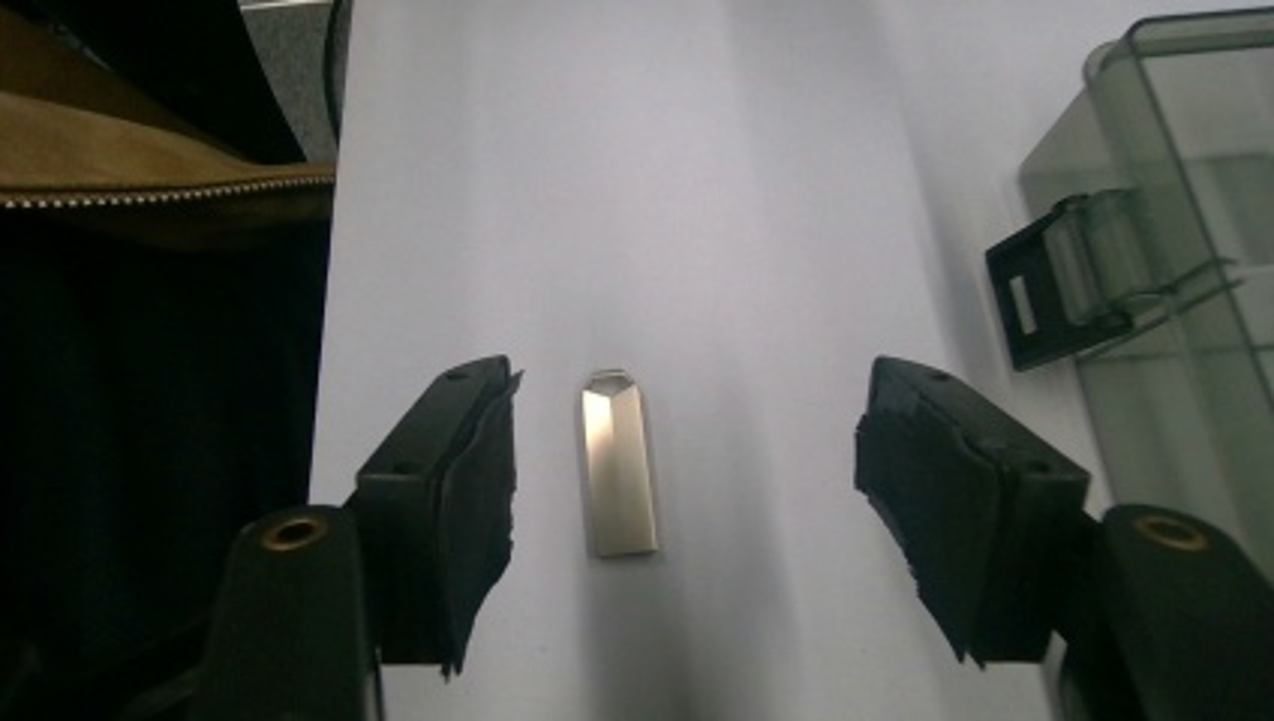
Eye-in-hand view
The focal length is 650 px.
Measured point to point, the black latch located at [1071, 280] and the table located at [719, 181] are 76 mm apart.
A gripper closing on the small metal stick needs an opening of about 12 mm.
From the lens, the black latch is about 119 mm away.
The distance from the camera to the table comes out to 156 mm.
